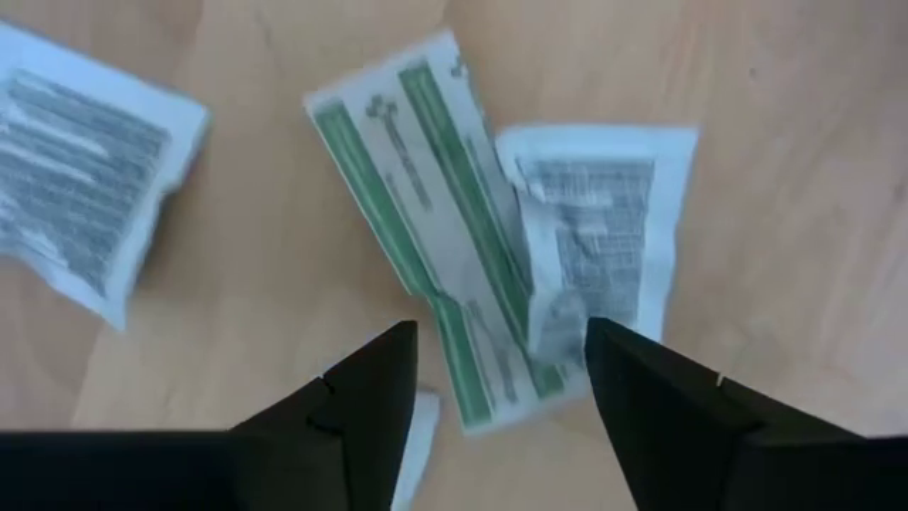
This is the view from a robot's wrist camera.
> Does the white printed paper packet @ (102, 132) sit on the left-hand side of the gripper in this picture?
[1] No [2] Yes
[2] Yes
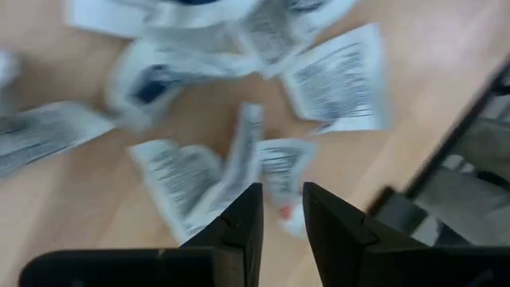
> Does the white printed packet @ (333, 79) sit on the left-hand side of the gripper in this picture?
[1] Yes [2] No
[2] No
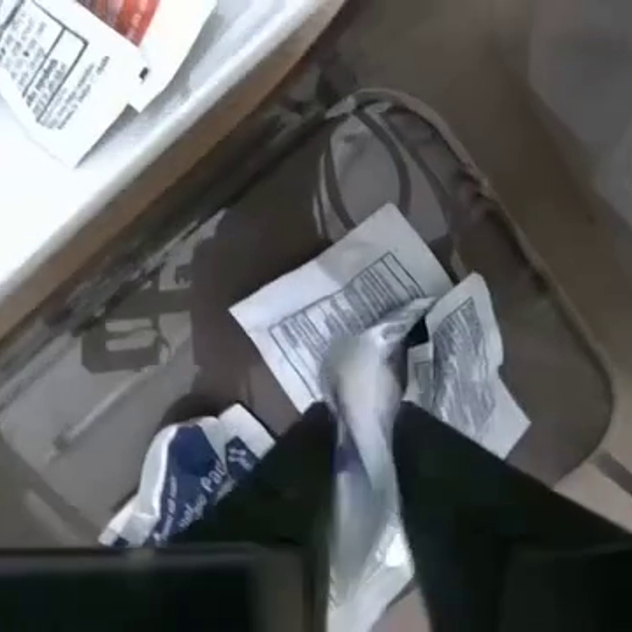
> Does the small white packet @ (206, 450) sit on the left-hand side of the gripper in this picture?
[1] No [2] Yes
[2] Yes
